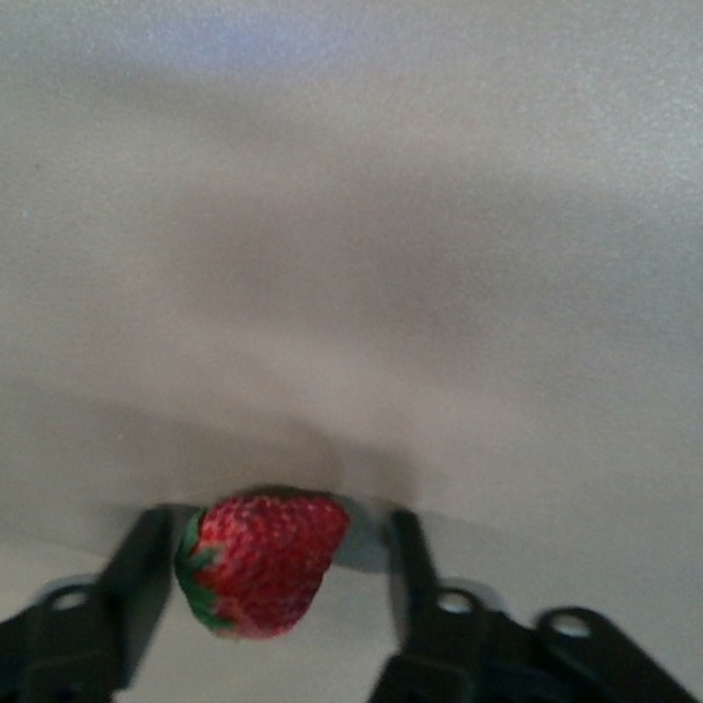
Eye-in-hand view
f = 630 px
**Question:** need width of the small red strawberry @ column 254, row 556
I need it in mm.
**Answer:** 33 mm

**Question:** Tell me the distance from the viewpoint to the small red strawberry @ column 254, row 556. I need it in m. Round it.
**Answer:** 0.14 m

